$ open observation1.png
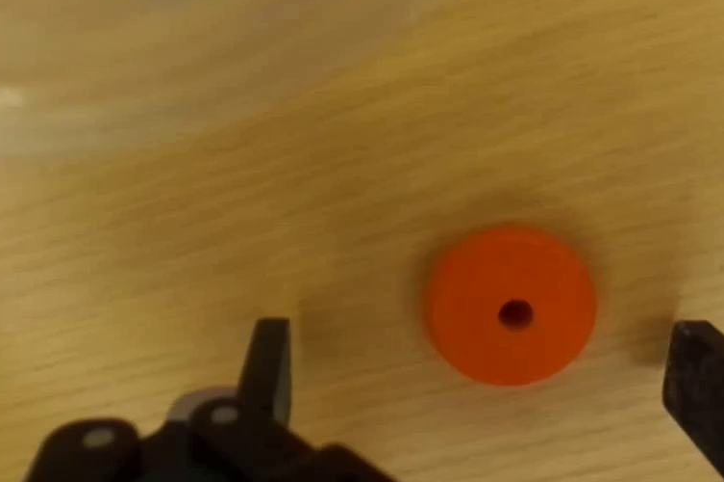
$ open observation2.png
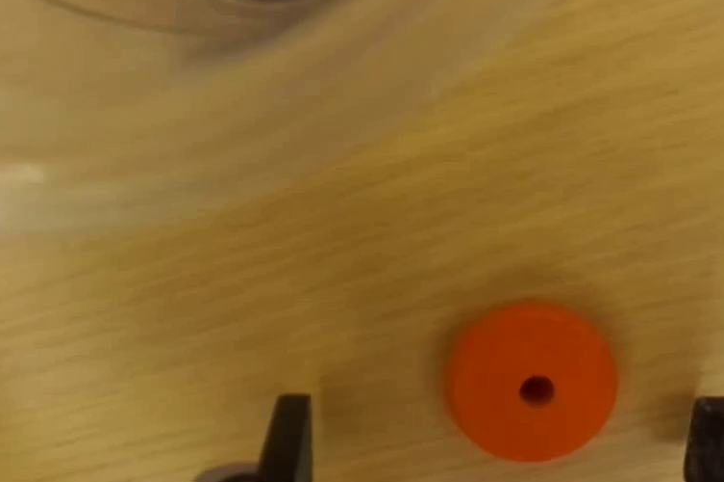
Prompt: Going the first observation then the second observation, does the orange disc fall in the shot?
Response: yes

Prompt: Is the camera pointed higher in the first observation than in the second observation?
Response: no

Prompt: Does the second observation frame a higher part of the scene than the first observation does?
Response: yes

